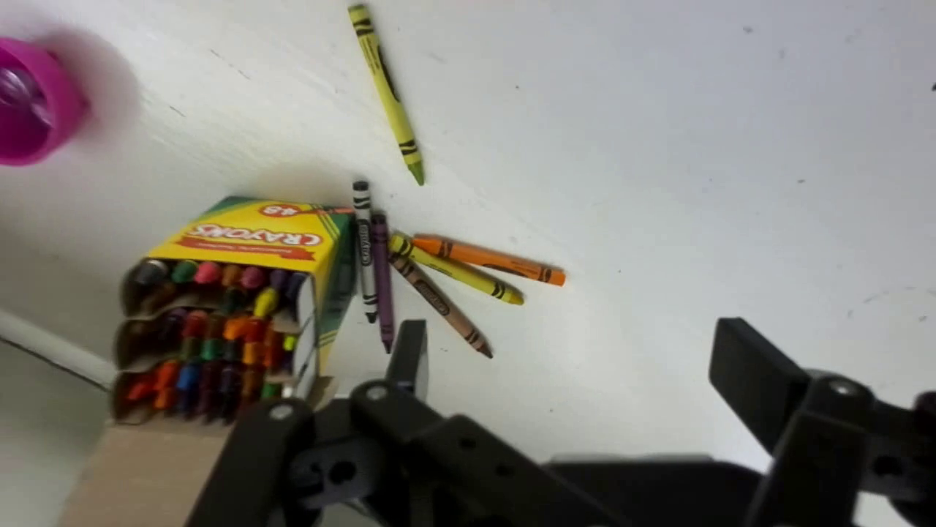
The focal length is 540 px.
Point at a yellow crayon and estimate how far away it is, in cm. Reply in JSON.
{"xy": [450, 268], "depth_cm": 31.3}
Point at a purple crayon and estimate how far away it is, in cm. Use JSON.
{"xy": [382, 266], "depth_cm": 30.8}
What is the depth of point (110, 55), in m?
0.27
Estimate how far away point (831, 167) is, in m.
0.29
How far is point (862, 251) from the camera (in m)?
0.31
